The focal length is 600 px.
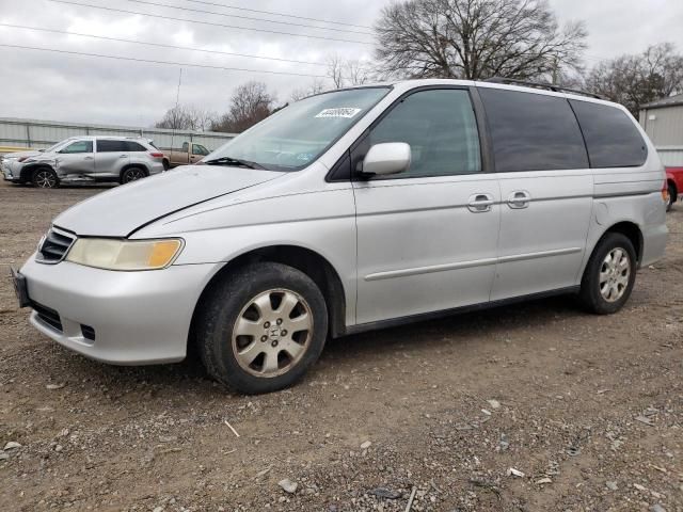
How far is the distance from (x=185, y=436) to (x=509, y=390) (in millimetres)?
1736

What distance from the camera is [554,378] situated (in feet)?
11.5

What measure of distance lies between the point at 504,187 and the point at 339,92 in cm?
127

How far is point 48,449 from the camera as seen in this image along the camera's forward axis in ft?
8.46

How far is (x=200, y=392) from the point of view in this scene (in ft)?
10.4

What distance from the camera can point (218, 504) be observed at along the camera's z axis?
2229 millimetres

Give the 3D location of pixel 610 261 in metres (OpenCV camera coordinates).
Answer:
(2.13, 0.05, 4.73)

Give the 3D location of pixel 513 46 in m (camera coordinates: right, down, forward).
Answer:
(11.29, -13.74, 39.19)

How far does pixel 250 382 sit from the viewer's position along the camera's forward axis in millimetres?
3053

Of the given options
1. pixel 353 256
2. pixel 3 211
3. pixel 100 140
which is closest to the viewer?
pixel 353 256

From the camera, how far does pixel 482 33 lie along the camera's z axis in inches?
1540

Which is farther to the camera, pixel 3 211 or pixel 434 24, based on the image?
pixel 434 24

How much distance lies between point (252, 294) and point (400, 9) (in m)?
41.1

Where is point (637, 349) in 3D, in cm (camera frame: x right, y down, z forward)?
(201, 63, 405)

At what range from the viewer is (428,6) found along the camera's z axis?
130ft

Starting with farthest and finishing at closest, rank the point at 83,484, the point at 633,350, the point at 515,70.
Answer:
the point at 515,70
the point at 633,350
the point at 83,484

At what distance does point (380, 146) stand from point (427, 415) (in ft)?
4.66

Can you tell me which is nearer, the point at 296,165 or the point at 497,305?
the point at 296,165

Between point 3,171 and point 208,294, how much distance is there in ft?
57.2

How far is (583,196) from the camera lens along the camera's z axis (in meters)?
4.34

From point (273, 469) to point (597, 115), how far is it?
12.4ft

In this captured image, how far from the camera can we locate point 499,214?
386 centimetres

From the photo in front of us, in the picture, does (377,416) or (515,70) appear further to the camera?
(515,70)
